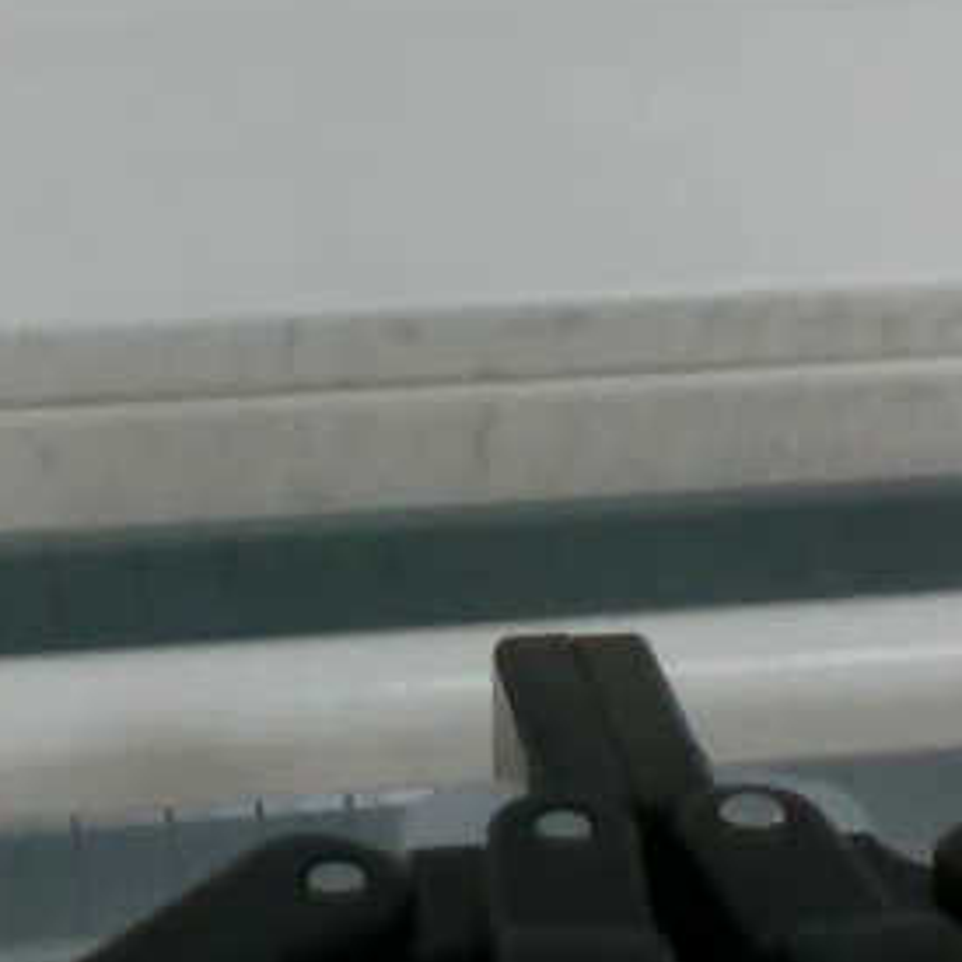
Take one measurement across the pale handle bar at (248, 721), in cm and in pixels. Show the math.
Real span ~ 2.0 cm
Edge pixels: (243, 645), (254, 795)
Apparent span = sqrt((254 - 243)**2 + (795 - 645)**2) = 150 px
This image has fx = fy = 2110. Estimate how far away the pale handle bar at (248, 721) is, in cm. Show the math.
Distance = focal length * real span / apparent span = 2110 * 2.0 / 150 = 28.1 cm
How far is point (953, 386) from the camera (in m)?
0.29
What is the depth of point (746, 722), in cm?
27.1
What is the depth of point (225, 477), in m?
0.29
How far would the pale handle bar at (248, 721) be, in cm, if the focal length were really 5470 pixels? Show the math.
Distance = focal length * real span / apparent span = 5470 * 2.0 / 150 = 72.9 cm
